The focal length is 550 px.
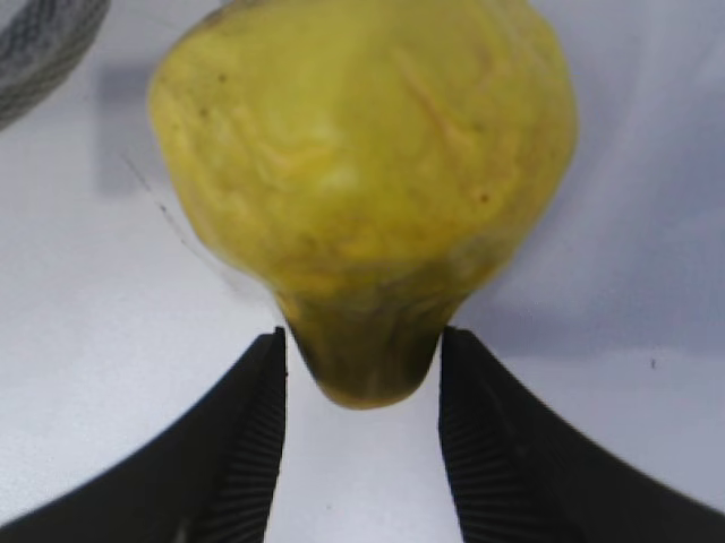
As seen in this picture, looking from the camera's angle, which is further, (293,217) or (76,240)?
(76,240)

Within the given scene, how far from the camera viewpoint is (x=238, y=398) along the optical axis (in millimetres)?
88

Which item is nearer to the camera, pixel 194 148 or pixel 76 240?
pixel 194 148

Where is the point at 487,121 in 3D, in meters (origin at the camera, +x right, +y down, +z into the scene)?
(0.019, -0.020, 0.087)

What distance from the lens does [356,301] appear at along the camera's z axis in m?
0.093

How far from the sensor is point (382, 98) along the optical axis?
0.081 metres

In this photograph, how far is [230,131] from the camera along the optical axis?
85 millimetres

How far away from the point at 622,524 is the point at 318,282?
0.052 m

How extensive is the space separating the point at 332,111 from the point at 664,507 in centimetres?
6.4

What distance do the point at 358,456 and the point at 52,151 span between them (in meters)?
0.114

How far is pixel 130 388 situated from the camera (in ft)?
0.502

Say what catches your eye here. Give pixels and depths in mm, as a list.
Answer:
- pear (363, 182): 81 mm

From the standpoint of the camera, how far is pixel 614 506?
6.2 cm

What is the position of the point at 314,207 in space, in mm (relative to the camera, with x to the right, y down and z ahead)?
(-8, -6, 82)

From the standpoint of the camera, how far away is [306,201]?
0.082 m

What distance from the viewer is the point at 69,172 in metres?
0.146

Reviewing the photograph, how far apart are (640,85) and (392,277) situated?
91mm
